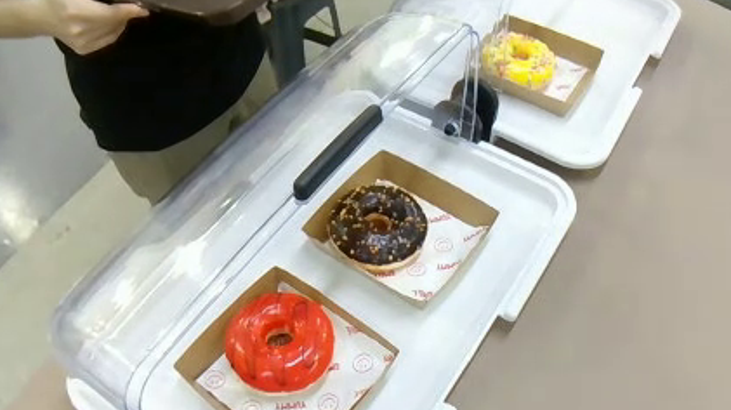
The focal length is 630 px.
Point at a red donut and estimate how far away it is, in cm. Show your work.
Pixel: (280, 337)
Edges: (226, 342), (334, 342)
Size in the image = 334 - 226 = 108 px
Actual size ≈ 8.9 cm
Depth = focal length × actual size / size in the image = 630 × 8.9 / 108 = 51.9 cm
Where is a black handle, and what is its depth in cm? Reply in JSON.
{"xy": [365, 124], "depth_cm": 41.6}
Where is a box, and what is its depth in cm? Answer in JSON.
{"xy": [586, 54], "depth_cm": 75.4}
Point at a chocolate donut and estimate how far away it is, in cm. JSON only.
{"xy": [377, 224], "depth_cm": 58.4}
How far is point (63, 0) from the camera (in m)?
0.506
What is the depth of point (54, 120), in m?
1.948
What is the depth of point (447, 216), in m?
0.621
